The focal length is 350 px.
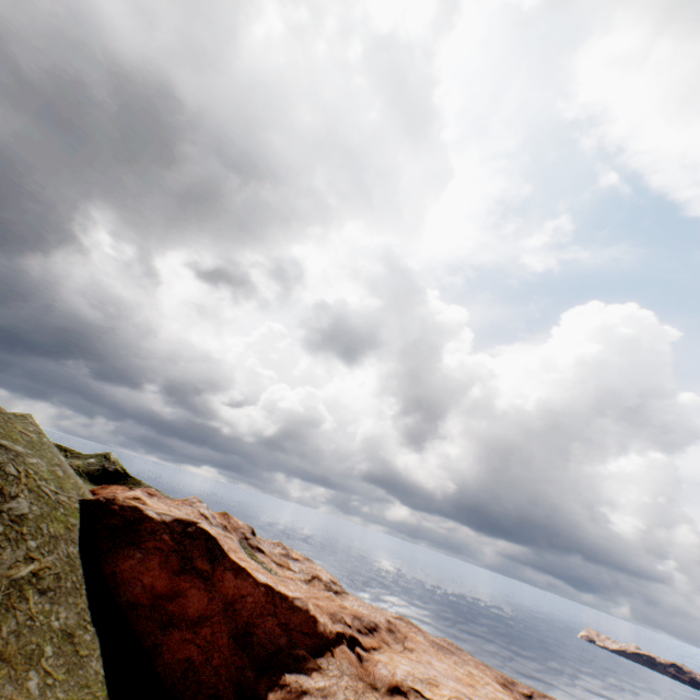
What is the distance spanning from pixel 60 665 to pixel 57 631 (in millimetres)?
1864

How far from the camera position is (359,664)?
107 feet

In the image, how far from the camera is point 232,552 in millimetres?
30062

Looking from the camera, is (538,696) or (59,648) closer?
(59,648)

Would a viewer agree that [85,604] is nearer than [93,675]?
No

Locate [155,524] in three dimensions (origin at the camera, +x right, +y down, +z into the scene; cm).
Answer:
(-1617, 1453, 2916)

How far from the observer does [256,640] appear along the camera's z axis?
27891mm

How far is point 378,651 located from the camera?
3538 cm

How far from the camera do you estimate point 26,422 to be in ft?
97.4

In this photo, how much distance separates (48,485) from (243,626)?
18.5 m

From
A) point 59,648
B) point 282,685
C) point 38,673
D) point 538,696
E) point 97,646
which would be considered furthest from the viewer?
point 538,696

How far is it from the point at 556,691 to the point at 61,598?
321ft

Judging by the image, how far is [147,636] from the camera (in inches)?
978

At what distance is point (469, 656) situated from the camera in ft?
153

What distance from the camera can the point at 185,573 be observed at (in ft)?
91.0

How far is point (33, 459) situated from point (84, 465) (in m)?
20.5

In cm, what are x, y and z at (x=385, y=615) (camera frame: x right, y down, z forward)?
(431, 3218, 4247)

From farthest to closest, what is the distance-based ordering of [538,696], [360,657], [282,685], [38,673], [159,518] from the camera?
[538,696]
[360,657]
[159,518]
[282,685]
[38,673]

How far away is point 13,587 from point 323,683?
22.9 m

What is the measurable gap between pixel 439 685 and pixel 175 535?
28663 mm

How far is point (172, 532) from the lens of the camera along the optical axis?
95.8ft

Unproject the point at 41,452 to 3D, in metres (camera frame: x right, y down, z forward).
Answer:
(-25.22, 8.35, 28.56)

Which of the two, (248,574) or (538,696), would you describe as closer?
(248,574)
